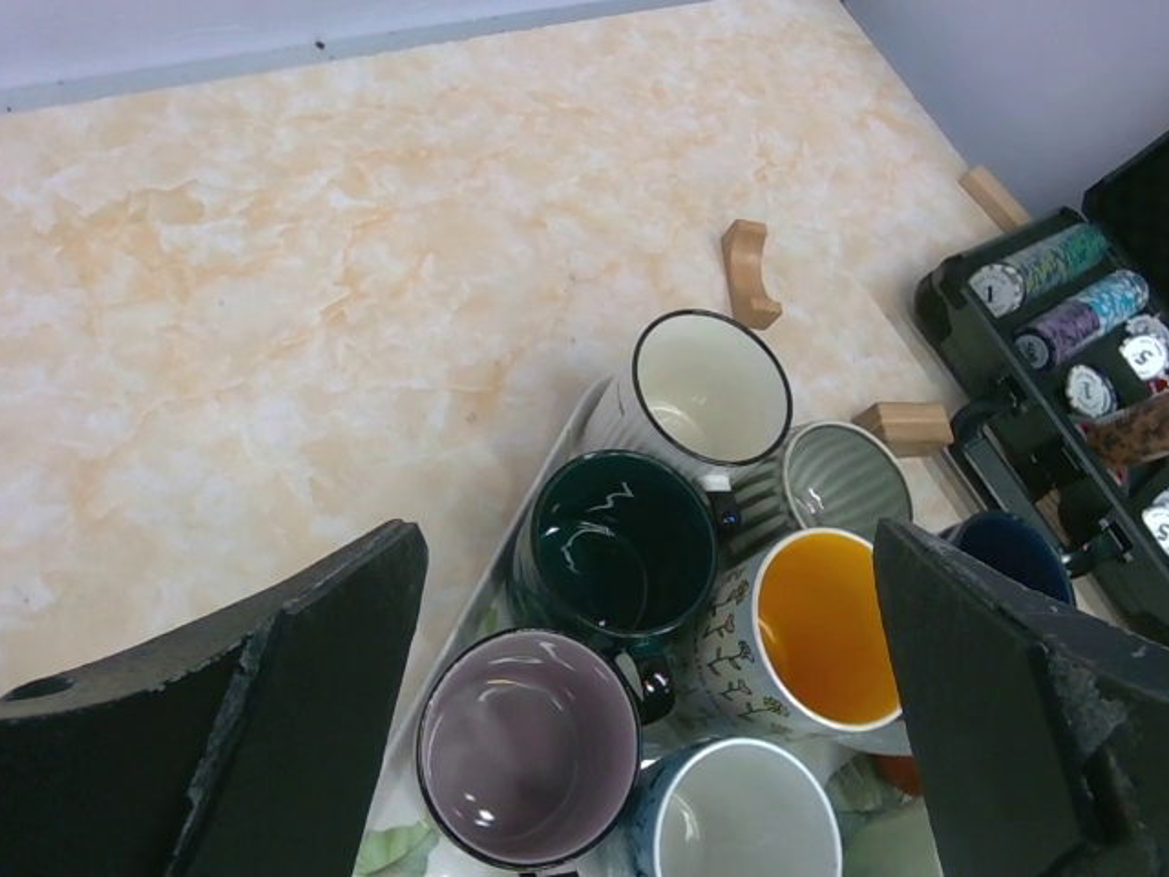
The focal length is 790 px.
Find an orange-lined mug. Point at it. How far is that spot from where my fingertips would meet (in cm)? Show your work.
Where the fingertips would meet: at (646, 541), depth ≈ 14.9 cm
Orange-lined mug: at (813, 647), depth ≈ 38.7 cm
Ahead = object depth - fingertip depth = 38.7 - 14.9 = 23.8 cm
Right of the fingertips ≈ 8.2 cm
Down from the fingertips ≈ 8.3 cm
Total distance = sqrt(ahead^2 + right^2 + down^2) = sqrt(23.8^2 + 8.2^2 + 8.3^2) = 26.5 cm
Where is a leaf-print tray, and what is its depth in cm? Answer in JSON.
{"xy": [399, 813], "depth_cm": 35.5}
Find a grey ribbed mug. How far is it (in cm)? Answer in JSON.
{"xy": [830, 483], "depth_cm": 47.0}
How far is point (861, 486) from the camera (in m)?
0.46
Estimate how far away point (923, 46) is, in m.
0.79
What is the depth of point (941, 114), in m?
0.80
